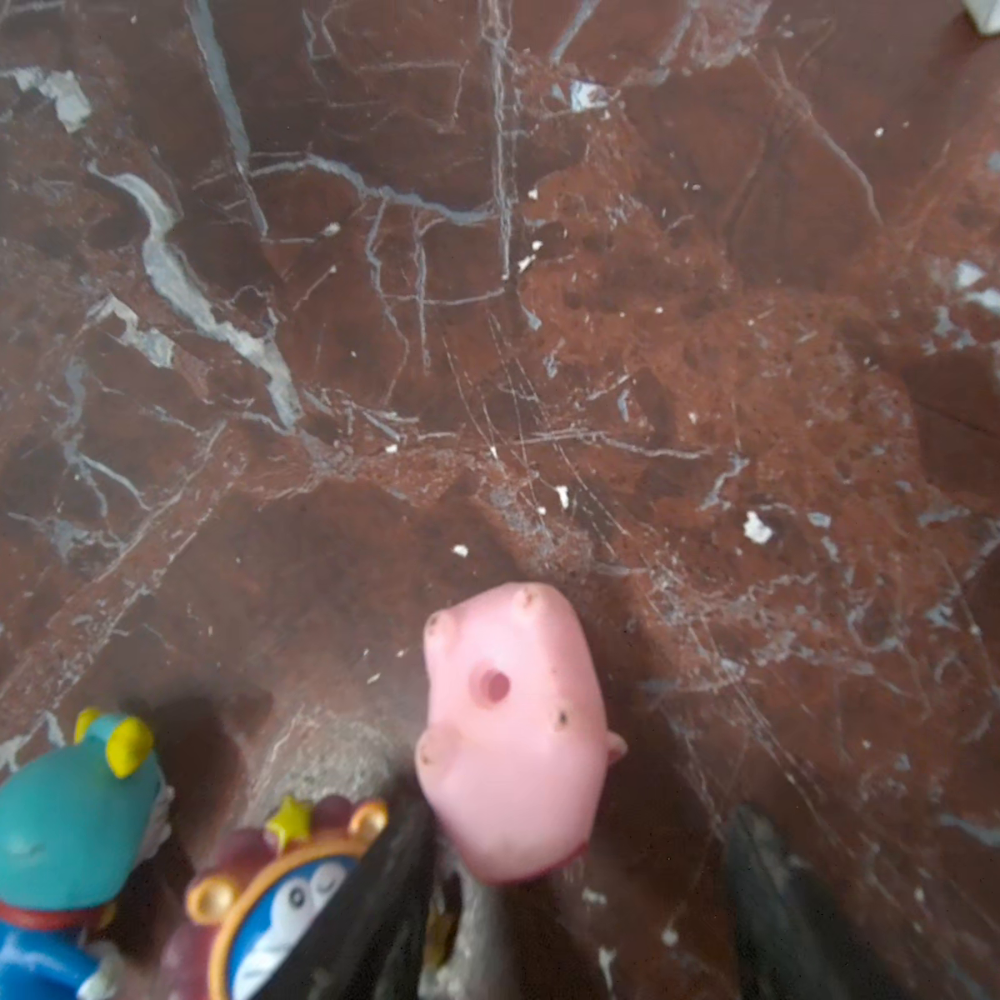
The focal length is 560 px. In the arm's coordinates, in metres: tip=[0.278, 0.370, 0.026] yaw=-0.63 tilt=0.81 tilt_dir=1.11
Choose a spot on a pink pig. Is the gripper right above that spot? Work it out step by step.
Pink pig: pixel (518, 747)
Going straight down, the gripper lands at: (566, 825)
Error right in the image ≈ -0.006 m
Error up in the image ≈ 0.012 m
Image right, in the arm's axes = (cos(yaw), sin(yaw)) = (cos(-0.63), sin(-0.63)) = (0.808, -0.589)
Image up, in the arm's axes = (-sin(yaw), cos(yaw)) = (0.589, 0.808)
Move = error right × image right + error up × image up = -0.006 × (0.808, -0.589) + 0.012 × (0.589, 0.808) = (0.002, 0.013) m
New position = tip + move = (0.278, 0.370) + (0.002, 0.013) = (0.280, 0.383) m
Distance to move = √(0.002² + 0.013²) = 0.013 m
Lined up (within 0.02 m)? 0.013 < 0.02, so yes
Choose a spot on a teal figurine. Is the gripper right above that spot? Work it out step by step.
Teal figurine: pixel (73, 821)
Going straight down, the gripper lands at: (566, 825)
Error right in the image ≈ -0.088 m
Error up in the image ≈ 0.000 m
Image right, in the arm's axes = (cos(yaw), sin(yaw)) = (cos(-0.63), sin(-0.63)) = (0.808, -0.589)
Image up, in the arm's axes = (-sin(yaw), cos(yaw)) = (0.589, 0.808)
Move = error right × image right + error up × image up = -0.088 × (0.808, -0.589) + 0.000 × (0.589, 0.808) = (-0.071, 0.052) m
New position = tip + move = (0.278, 0.370) + (-0.071, 0.052) = (0.207, 0.422) m
Distance to move = √((-0.071)² + 0.052²) = 0.088 m
Lined up (within 0.02 m)? 0.088 ≥ 0.02, so no
